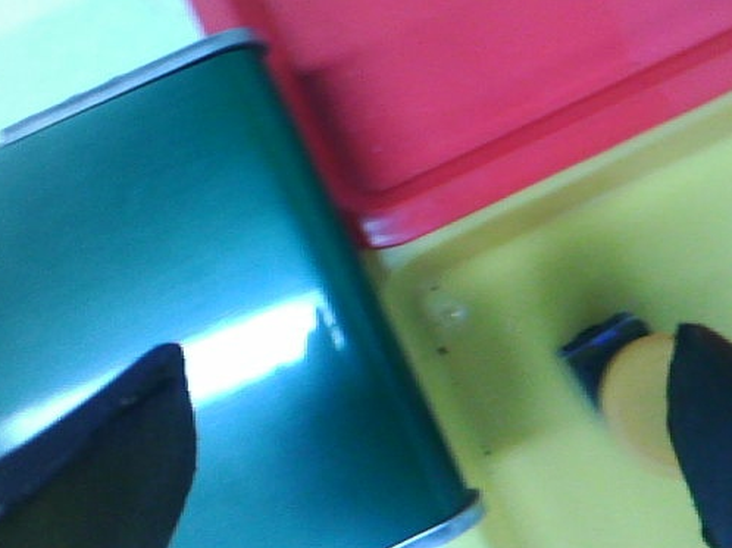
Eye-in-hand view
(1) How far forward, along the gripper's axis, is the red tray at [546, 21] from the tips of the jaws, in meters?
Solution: around 0.184 meters
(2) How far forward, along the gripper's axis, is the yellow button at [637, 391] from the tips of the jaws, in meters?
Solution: around 0.086 meters
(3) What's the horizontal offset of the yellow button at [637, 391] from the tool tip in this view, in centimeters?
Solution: right by 6.3 centimeters
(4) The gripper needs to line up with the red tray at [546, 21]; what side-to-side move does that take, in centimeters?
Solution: right by 4.6 centimeters
